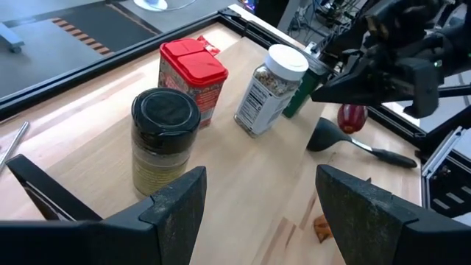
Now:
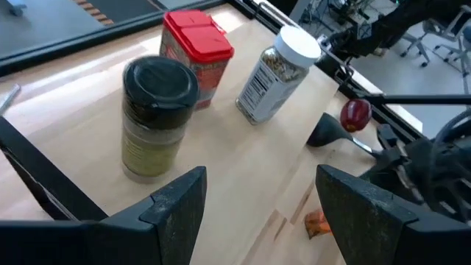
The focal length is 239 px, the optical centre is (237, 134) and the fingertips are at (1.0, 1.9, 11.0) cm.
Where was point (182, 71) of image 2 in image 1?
[183, 99]
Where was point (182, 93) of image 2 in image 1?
[185, 119]
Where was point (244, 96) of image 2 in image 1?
[242, 112]
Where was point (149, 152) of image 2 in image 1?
[159, 175]
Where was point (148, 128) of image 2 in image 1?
[157, 154]
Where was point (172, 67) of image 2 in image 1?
[173, 96]
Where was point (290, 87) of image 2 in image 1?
[284, 99]
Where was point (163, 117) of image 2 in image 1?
[170, 142]
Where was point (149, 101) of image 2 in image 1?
[156, 130]
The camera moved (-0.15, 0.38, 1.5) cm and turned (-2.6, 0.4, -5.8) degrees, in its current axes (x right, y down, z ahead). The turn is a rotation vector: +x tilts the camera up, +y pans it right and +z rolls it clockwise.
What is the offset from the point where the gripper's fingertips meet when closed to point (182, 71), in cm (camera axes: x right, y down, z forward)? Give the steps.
Same point in image 1: (183, 99)
Lens distortion: small
With the camera's turn undone = (183, 99) rotated by (2.6, -0.4, 5.8) degrees = (185, 82)
Parallax in y = 82 − 71 = 11 px
Pixels from centre = 82 − 134 = -52 px
Depth = (focal length × move down − pixels from centre × move ahead) / parallax = (239 × 0.38 − (-52) × 1.5) / 11 = (90.82 − (-78)) / 11 = 168.82 / 11 = 15.3 cm
Right of the camera = (x − centre x) × depth / focal length = (182 − 237) × 15.3 / 239 = -3.5 cm
Down from the camera = (y − centre y) × depth / focal length = (71 − 134) × 15.3 / 239 = -4.0 cm
From the fingertips = (right, down, depth) − fingertips = (-3.5, -4.0, 15.3) − (1.0, 1.9, 11.0) = (-4.5, -5.9, 4.3) cm
Is that point where the fingertips would close? no
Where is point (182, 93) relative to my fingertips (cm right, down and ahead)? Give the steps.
Same point in image 1: (185, 119)
Lens distortion: small
With the camera's turn undone = (185, 119) rotated by (2.6, -0.4, 5.8) degrees = (185, 103)
Parallax in y = 103 − 93 = 10 px
Pixels from centre = 103 − 134 = -31 px
Depth = (focal length × move down − pixels from centre × move ahead) / parallax = (239 × 0.38 − (-31) × 1.5) / 10 = (90.82 − (-46.5)) / 10 = 137.32 / 10 = 13.7 cm
Right of the camera = (x − centre x) × depth / focal length = (182 − 237) × 13.7 / 239 = -3.2 cm
Down from the camera = (y − centre y) × depth / focal length = (93 − 134) × 13.7 / 239 = -2.4 cm
From the fingertips = (right, down, depth) − fingertips = (-3.2, -2.4, 13.7) − (1.0, 1.9, 11.0) = (-4.2, -4.3, 2.7) cm
Is that point where the fingertips would close? no
